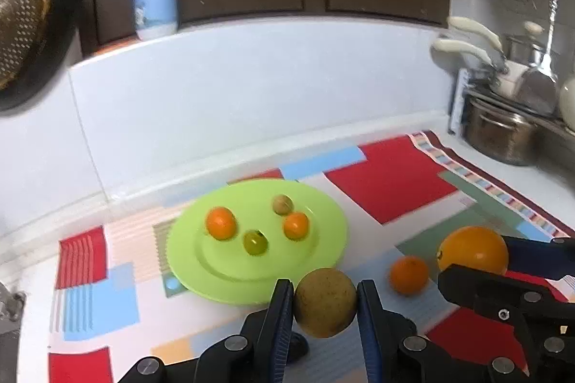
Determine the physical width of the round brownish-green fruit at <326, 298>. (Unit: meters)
0.025
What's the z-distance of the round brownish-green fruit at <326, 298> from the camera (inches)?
4.3
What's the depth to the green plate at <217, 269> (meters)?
0.306
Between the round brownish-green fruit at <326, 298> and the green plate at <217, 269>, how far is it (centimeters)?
23.2
